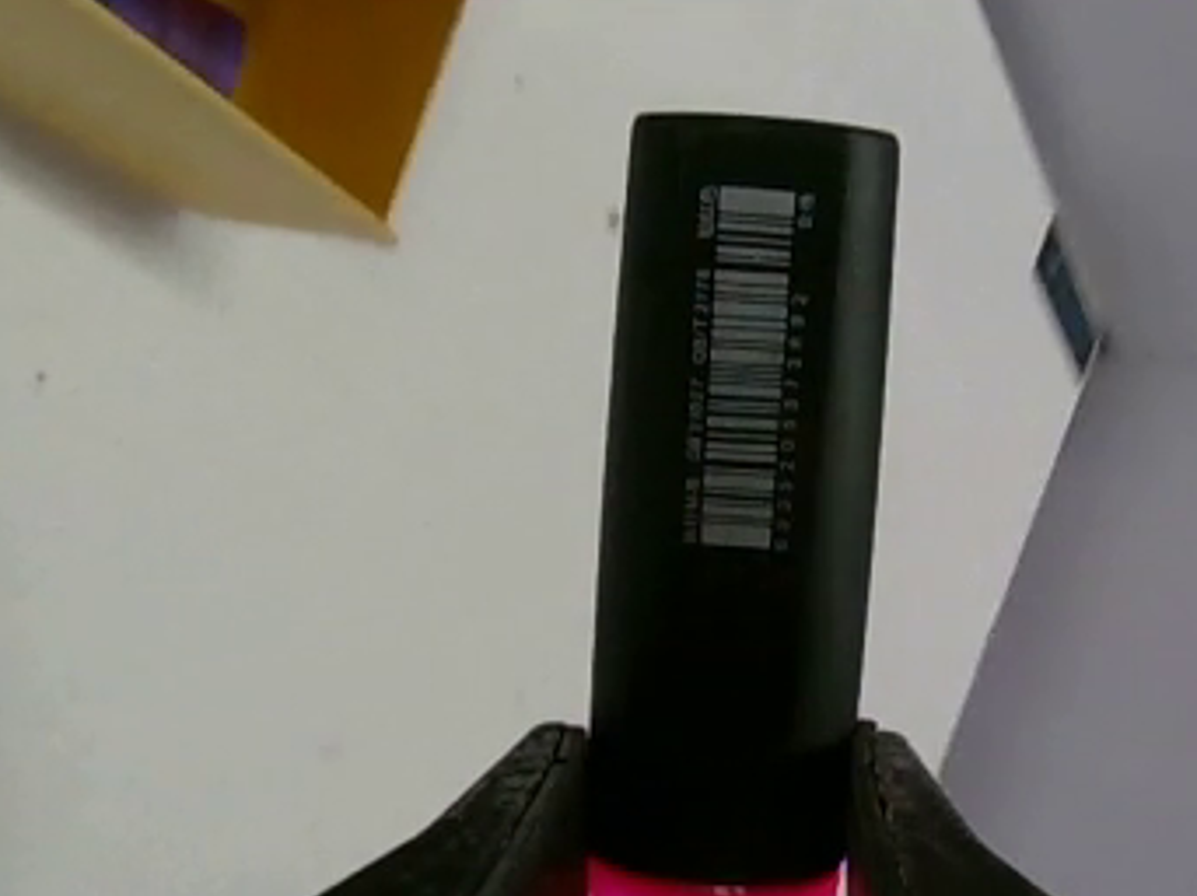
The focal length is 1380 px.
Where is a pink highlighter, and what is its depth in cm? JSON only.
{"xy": [761, 222], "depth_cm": 12.5}
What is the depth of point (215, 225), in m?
0.31
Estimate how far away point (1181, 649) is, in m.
0.76
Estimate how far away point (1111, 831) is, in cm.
73.5
